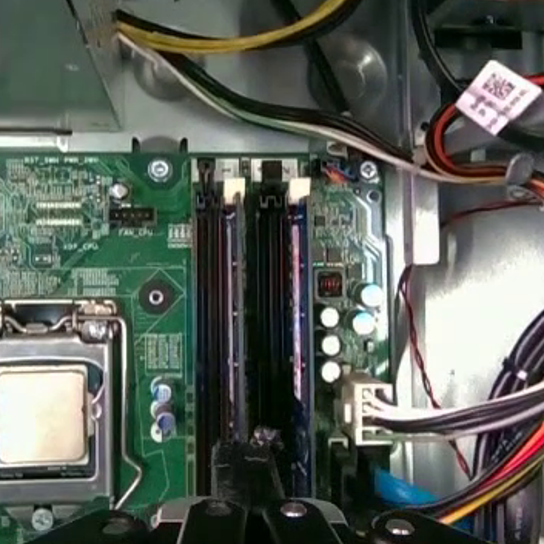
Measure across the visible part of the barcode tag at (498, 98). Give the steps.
Actual size ≈ 1.4 cm
Edge pixels: (473, 78), (519, 115)
Size in the image = √((519 − 473)² + (115 − 78)²) = 59 px
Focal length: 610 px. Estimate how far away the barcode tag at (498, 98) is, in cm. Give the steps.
Depth = focal length × actual size ÷ size in the image = 610 × 1.4 ÷ 59 = 14.5 cm
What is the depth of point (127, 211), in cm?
20.6
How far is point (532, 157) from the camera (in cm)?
18.4
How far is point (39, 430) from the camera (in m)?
0.198
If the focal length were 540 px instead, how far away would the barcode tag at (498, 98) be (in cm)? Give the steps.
Depth = focal length × actual size ÷ size in the image = 540 × 1.4 ÷ 59 = 12.8 cm
